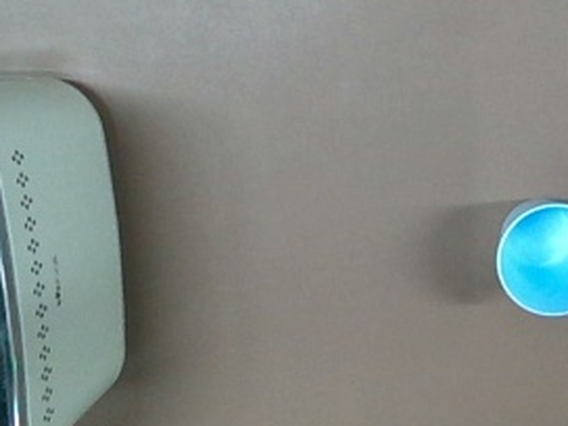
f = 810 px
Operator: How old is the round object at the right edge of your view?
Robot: Can't tell from the photo.
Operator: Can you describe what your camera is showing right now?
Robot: A plain greyish-brown surface with a cup that is bright blue inside at the right edge, and a pale, rounded-corner object with rows of small dark dots and a shiny strip at the left edge.
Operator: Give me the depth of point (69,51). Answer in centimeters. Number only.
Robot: 63.9
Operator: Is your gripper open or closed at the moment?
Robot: Can't tell; no gripper fingers are clearly visible.
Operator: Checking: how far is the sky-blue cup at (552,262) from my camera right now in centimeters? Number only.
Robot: 58.4
